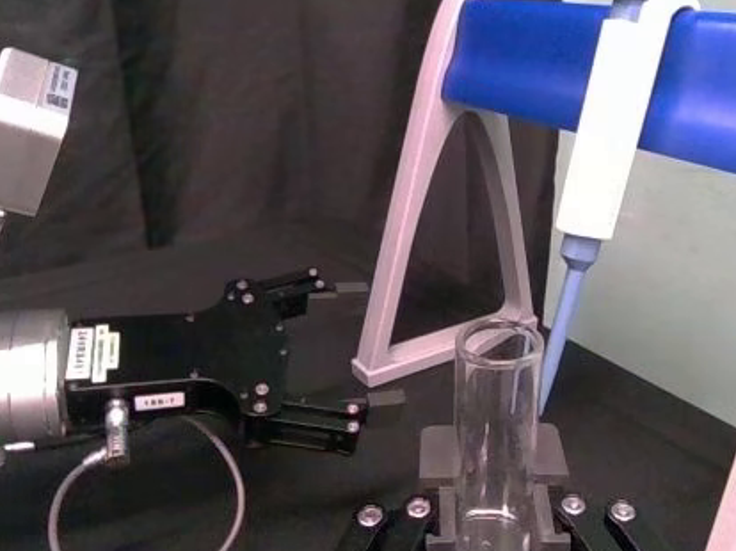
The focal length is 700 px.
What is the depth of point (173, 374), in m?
0.32
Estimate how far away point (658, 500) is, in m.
0.41
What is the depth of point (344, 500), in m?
0.41
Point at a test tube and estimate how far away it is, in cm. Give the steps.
Pixel: (498, 351)
Edge pixels: (460, 453), (534, 457)
Span in the image = √((534 − 460)² + (457 − 453)²) = 74 px
Actual span ≈ 1.5 cm
Depth = focal length × actual span / span in the image = 700 × 1.5 / 74 = 14.2 cm
